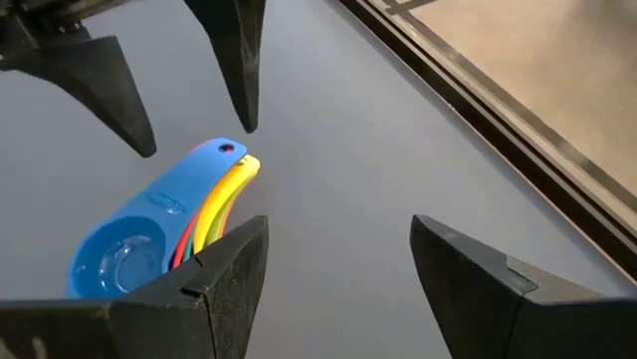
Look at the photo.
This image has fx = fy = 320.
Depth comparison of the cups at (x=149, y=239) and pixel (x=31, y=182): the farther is pixel (x=31, y=182).
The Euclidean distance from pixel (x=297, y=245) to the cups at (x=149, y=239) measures 100 millimeters.
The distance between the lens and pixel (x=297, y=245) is 240 millimeters.
